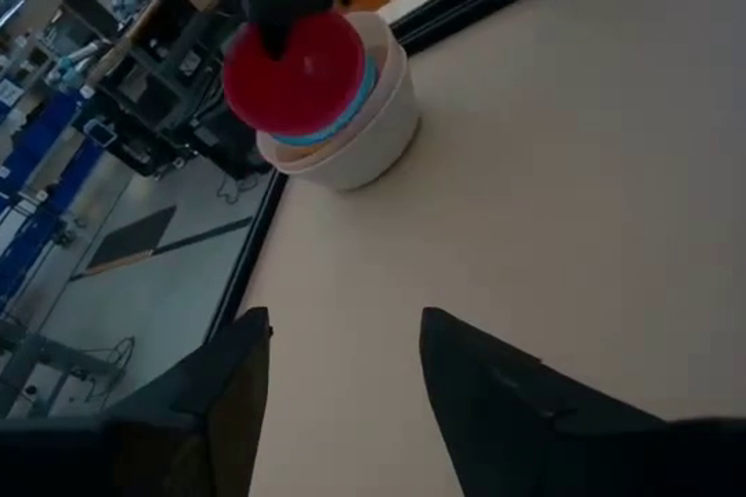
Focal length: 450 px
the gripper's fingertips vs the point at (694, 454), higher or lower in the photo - Higher
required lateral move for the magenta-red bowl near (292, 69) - Left
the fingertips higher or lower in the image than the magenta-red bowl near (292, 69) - Lower
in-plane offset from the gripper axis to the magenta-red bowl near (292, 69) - 2.8 centimeters left, 7.0 centimeters up
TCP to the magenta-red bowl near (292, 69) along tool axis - 25.0 centimeters
